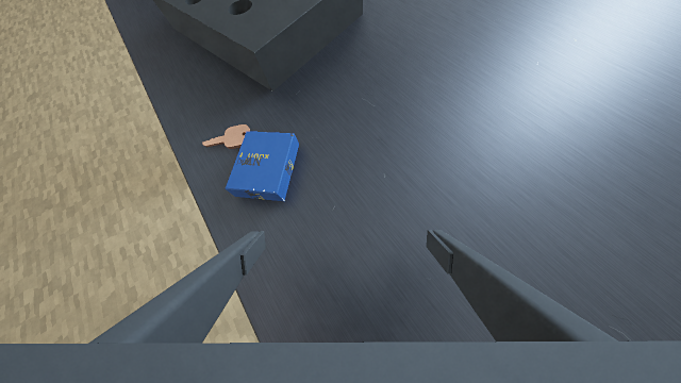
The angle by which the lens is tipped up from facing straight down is 25°.
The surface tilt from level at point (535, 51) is 0°.
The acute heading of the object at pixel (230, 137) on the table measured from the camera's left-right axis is 10°.
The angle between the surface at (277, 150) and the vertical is 90°.
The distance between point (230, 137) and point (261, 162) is 2 in.
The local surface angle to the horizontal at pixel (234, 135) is 0°.
